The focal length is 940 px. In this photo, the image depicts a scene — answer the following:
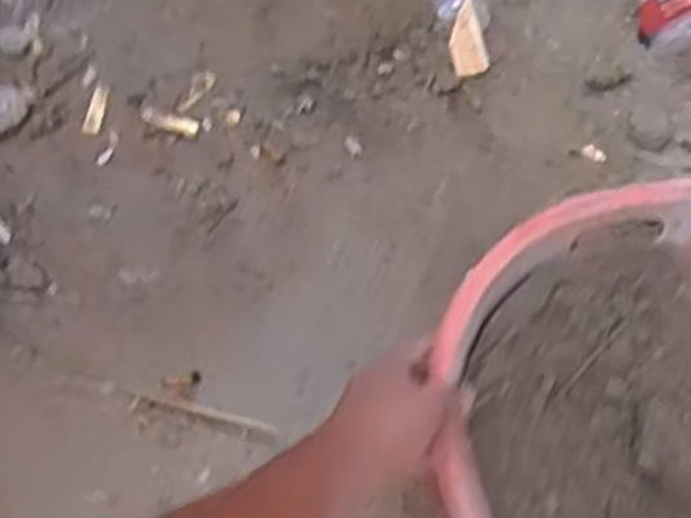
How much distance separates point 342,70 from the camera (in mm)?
992

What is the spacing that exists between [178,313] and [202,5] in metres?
0.374

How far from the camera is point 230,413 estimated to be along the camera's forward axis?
2.659 ft

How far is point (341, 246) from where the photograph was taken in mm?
894

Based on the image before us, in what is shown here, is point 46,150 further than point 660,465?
Yes

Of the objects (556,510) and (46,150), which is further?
(46,150)

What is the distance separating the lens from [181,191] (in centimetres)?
91.9

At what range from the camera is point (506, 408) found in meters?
0.723

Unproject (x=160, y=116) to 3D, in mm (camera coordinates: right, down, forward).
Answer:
(-184, -145, 958)

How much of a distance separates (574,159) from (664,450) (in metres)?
0.345

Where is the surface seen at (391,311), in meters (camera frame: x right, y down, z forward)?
(0.044, 0.048, 0.870)

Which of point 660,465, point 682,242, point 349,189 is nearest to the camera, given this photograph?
point 660,465

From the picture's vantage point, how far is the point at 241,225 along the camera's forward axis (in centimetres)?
90.8

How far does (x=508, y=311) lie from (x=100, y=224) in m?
0.401

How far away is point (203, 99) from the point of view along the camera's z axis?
0.970m

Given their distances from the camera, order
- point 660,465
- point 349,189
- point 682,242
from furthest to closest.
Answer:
point 349,189 > point 682,242 > point 660,465

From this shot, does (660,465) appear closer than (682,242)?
Yes

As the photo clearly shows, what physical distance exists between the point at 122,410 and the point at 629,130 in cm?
57.4

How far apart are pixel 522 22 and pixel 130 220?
1.576 feet

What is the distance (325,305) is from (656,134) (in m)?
0.398

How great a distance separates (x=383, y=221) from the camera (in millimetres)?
910

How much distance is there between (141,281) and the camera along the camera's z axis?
878 millimetres

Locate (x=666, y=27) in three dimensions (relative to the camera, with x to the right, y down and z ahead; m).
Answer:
(0.354, -0.254, 1.005)
